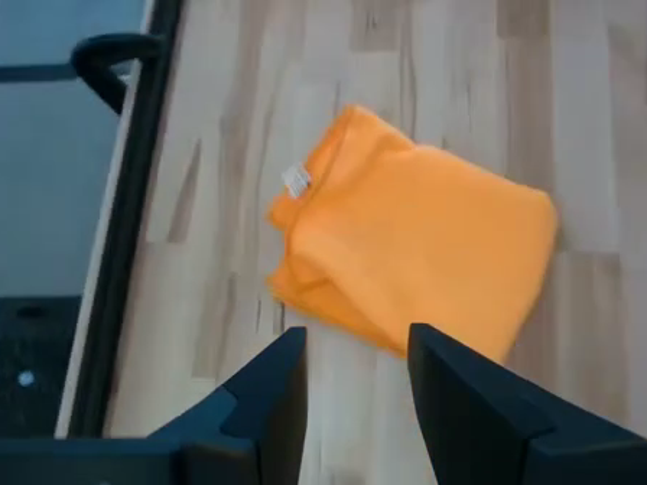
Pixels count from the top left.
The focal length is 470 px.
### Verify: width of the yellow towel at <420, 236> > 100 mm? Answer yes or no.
yes

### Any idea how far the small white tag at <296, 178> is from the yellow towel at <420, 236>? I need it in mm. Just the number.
114

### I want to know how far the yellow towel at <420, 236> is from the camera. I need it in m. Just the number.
0.364

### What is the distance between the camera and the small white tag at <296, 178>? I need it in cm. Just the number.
39.4

